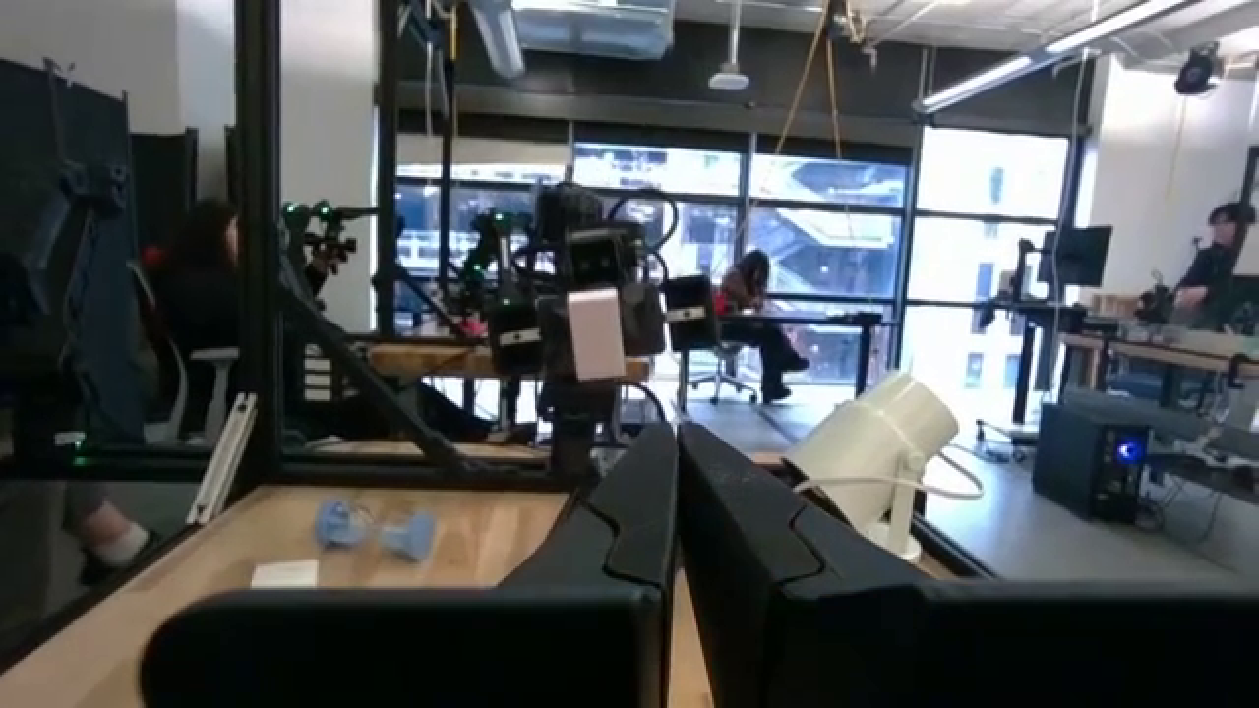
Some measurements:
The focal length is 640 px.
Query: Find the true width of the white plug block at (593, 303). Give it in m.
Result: about 0.037 m
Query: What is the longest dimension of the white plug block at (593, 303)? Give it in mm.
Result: about 63 mm
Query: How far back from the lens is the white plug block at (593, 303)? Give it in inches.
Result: about 18.0 in
